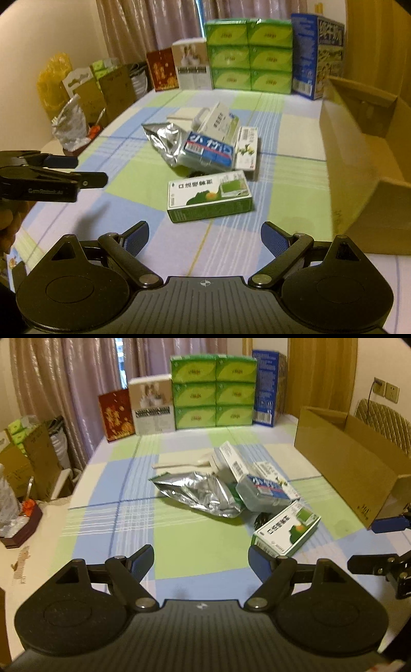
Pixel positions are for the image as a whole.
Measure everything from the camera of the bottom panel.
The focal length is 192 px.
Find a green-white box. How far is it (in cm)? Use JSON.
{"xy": [286, 532], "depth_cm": 24.9}
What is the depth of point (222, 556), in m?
0.263
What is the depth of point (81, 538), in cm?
28.6
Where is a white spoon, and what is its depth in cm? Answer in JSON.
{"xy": [180, 464], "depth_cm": 43.8}
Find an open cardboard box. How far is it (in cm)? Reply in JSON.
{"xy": [344, 467], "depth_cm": 31.7}
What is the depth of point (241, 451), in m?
0.483
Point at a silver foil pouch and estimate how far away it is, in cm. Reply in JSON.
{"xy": [198, 492], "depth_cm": 32.8}
